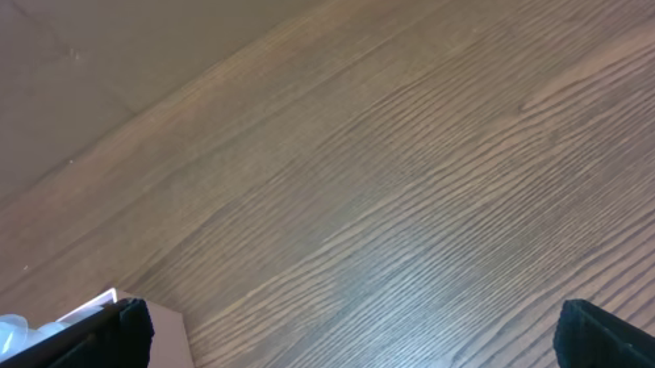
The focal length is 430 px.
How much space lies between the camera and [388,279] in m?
0.42

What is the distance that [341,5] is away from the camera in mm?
656

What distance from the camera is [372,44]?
59.4 centimetres

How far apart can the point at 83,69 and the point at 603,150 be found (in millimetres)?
648

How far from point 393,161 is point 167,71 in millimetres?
384

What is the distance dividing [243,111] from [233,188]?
0.13 m

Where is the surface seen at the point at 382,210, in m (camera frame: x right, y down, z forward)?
(0.060, 0.029, 0.463)

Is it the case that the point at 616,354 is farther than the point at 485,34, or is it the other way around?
the point at 485,34

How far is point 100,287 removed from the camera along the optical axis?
0.53 m

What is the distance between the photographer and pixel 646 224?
1.220 feet

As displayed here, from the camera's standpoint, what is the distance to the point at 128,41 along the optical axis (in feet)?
1.94

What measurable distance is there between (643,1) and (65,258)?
797 mm

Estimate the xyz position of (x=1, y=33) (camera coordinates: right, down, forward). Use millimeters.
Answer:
(-390, -181, 518)

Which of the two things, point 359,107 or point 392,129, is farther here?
point 359,107

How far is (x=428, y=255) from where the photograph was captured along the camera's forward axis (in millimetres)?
423

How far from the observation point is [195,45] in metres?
0.64

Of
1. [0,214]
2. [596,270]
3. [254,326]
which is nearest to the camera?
[596,270]

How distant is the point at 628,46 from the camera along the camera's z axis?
465 mm

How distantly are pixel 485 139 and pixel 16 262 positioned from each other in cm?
63.4

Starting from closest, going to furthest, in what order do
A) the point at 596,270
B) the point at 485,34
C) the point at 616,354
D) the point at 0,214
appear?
the point at 616,354, the point at 596,270, the point at 485,34, the point at 0,214

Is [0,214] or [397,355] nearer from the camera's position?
[397,355]

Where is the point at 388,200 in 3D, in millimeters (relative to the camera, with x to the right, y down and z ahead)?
(67, 18, 467)

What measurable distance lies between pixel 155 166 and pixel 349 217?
11.92 inches
